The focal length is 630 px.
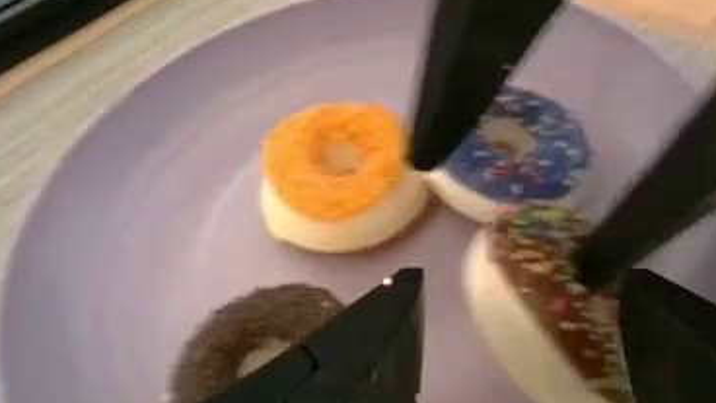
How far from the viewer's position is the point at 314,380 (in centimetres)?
6.8

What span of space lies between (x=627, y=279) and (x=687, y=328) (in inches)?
0.88

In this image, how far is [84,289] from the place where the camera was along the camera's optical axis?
18.2cm

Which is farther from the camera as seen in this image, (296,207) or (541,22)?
(296,207)

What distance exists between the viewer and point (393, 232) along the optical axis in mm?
170

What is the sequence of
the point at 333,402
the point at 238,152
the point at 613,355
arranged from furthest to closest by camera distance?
the point at 238,152
the point at 613,355
the point at 333,402

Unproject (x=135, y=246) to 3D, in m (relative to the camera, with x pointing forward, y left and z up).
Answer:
(0.196, 0.064, -0.013)

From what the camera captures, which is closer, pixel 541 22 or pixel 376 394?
pixel 376 394

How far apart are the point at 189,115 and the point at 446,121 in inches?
4.47

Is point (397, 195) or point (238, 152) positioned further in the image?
point (238, 152)

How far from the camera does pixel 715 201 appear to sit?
4.06 inches

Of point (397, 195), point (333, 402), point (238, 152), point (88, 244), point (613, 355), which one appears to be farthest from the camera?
point (238, 152)

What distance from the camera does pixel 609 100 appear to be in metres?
0.198

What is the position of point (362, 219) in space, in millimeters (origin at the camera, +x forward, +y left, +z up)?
(167, -2, -5)

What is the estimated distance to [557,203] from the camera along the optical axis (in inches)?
6.19

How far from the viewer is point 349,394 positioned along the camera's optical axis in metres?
0.065

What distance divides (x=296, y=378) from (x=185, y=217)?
142 mm

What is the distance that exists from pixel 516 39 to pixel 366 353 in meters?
0.088

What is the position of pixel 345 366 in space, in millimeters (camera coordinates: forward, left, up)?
(71, 1, -18)

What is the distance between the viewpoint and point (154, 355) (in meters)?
0.169

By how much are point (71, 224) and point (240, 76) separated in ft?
0.248

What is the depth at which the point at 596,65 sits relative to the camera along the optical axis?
20.3 cm
